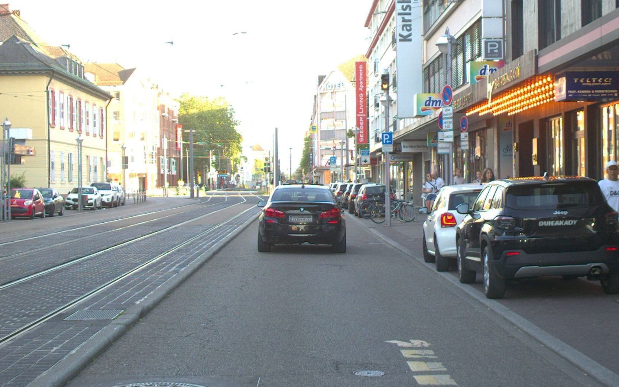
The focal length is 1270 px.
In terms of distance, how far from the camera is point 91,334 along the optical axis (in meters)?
12.0

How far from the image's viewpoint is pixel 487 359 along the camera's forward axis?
1116 cm

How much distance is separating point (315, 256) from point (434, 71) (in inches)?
1531

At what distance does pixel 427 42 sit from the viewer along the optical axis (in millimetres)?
63675

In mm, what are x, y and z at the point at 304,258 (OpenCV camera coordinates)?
(-97, 1280, 25277)

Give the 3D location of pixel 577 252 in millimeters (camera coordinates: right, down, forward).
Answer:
(3312, 724, 15704)

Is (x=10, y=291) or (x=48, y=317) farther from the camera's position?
(x=10, y=291)

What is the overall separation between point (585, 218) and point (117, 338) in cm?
659

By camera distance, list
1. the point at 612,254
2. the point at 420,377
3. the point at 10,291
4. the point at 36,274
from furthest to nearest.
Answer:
the point at 36,274 → the point at 10,291 → the point at 612,254 → the point at 420,377

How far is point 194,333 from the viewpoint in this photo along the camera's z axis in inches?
501

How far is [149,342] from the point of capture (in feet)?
39.4

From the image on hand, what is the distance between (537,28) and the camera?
34411 millimetres

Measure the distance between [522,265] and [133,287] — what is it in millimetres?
5334

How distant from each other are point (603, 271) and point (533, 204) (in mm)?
1203

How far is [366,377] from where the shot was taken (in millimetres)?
10153

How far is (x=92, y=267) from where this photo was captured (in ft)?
72.0

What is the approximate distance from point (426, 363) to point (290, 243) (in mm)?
16004

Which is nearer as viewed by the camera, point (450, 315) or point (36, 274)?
point (450, 315)

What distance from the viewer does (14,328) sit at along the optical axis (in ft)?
41.9

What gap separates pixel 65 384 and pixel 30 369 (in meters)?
0.90

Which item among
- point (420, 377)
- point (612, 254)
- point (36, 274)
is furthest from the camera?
point (36, 274)

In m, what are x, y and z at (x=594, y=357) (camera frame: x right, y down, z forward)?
(2.51, 1.43, 11.20)

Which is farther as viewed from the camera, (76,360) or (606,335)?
(606,335)
